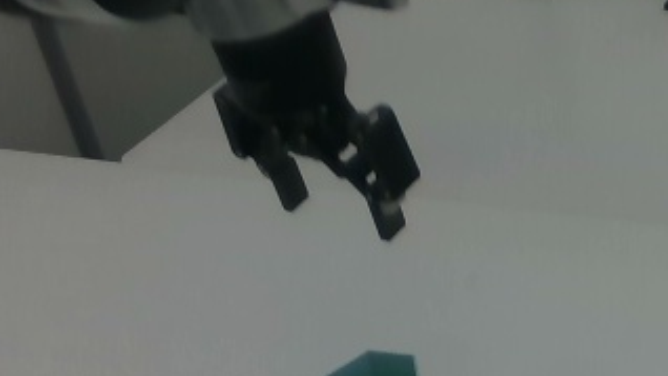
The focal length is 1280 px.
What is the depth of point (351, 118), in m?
0.797
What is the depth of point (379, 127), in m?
0.793
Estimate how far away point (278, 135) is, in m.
0.833
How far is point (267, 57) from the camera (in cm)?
76.3
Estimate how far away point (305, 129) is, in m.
0.814
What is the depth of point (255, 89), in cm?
77.9
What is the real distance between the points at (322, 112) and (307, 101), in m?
0.015
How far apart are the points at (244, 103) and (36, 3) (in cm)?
16.1
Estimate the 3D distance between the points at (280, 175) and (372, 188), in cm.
9.9
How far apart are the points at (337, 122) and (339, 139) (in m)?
0.015
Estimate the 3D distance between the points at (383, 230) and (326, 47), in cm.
13.1
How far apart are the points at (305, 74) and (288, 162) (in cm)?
12.9
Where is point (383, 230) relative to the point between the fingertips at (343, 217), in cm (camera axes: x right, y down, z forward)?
3.2, 1.1, -4.0
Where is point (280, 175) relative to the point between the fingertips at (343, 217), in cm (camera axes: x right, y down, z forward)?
-4.4, -2.9, 0.1
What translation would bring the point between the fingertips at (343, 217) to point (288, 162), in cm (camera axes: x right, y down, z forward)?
-3.9, -3.9, 0.4
